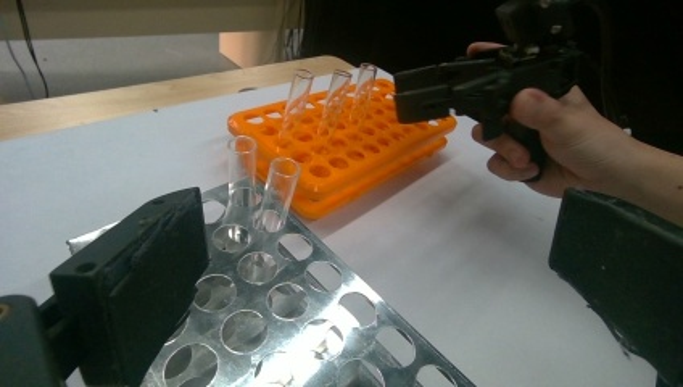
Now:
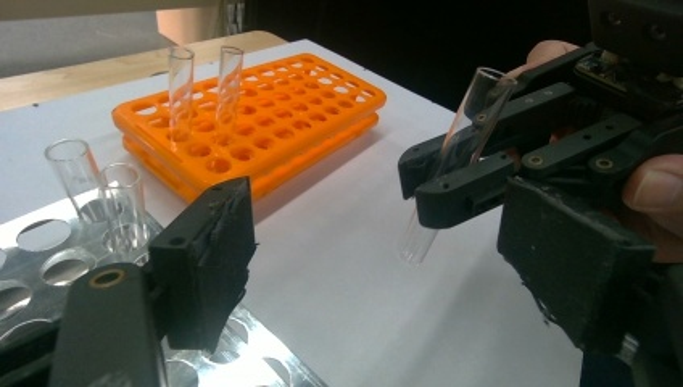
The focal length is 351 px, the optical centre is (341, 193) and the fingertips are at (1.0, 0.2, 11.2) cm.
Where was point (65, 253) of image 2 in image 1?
[223, 228]
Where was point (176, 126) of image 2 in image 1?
[282, 135]
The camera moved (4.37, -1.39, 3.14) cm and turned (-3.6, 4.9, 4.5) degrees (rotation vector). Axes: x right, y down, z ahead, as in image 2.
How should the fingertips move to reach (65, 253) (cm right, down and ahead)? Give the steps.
Same point in image 1: (223, 228)
Lens distortion: small
Without the rotation = (223, 228) rotated by (3.6, -4.9, -4.5) degrees = (192, 217)
Disparity in x = 192 - 65 = 127 px
Pixels from centre = 192 - 341 = -149 px
Depth = (focal length · move right - pixels from centre · move ahead) / disparity = (351 · 4.37 - (-149) · 3.14) / 127 = (1533.87 - (-467.86)) / 127 = 2001.73 / 127 = 15.8 cm
Right of the camera ≈ -12.6 cm
Down from the camera ≈ 2.7 cm
From the fingertips = (right, down, depth) - fingertips = (-12.6, 2.7, 15.8) - (1.0, 0.2, 11.2) = (-13.6, 2.5, 4.6) cm
Between the fingers? no
